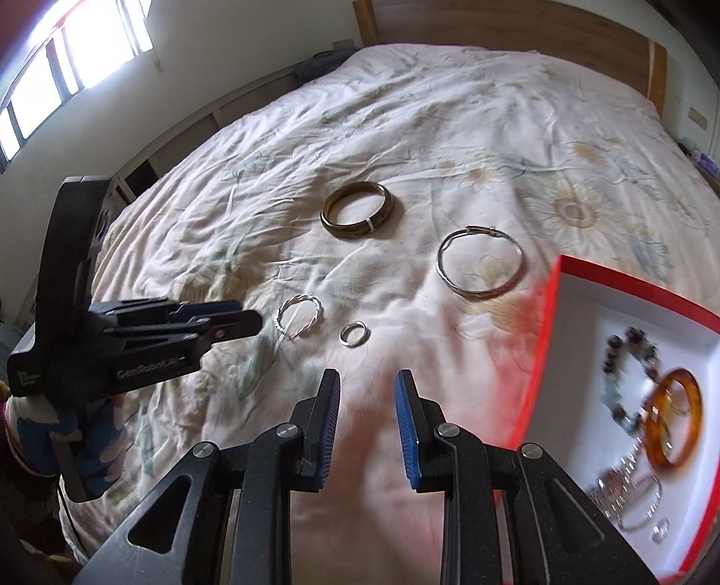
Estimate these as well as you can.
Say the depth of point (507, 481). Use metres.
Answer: 0.060 m
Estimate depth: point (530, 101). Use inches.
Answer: 16.9 in
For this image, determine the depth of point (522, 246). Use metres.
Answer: 0.197 m
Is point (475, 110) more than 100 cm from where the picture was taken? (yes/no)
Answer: no
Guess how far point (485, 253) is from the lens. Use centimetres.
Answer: 20.4 cm
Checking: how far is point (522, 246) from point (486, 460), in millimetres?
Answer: 188 mm
